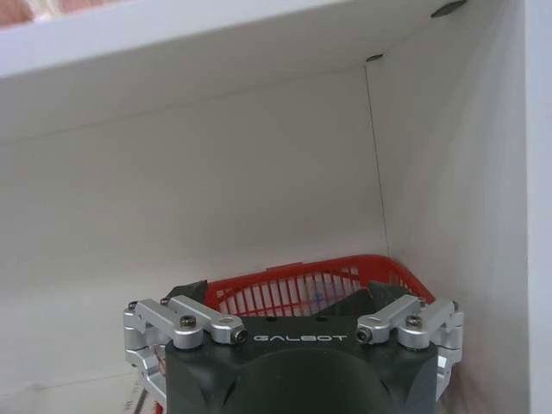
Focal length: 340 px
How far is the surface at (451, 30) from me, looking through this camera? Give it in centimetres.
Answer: About 19.1 cm.
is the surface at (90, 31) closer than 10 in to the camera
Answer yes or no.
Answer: Yes.
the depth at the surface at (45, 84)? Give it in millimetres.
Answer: About 177 mm.
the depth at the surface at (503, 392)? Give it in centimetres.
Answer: About 21.1 cm.
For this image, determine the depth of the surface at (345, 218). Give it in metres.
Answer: About 0.407 m.
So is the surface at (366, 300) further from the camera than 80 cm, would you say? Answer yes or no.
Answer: No.
